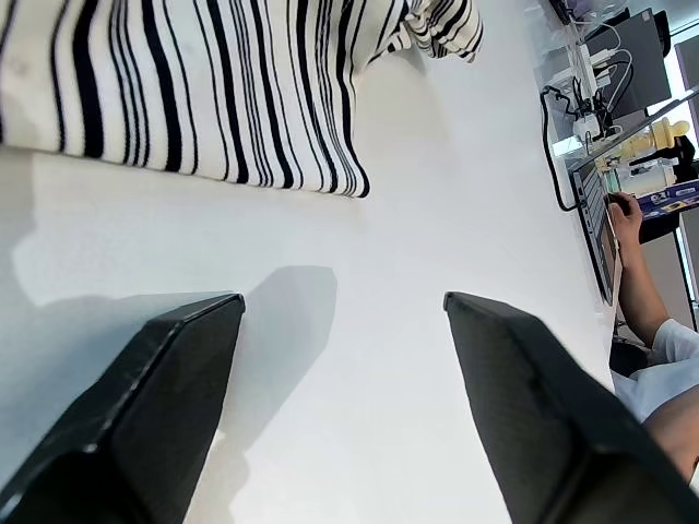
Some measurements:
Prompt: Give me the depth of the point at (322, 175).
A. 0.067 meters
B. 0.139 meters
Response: B

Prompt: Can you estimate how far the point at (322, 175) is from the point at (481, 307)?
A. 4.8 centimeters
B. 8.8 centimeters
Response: B

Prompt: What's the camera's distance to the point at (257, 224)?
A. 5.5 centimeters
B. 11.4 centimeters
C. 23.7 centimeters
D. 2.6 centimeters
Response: B

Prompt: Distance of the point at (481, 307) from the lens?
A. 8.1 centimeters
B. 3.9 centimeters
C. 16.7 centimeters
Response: A

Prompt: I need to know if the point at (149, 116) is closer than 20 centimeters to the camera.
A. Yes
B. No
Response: A

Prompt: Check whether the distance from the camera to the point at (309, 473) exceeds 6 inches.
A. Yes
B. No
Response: B

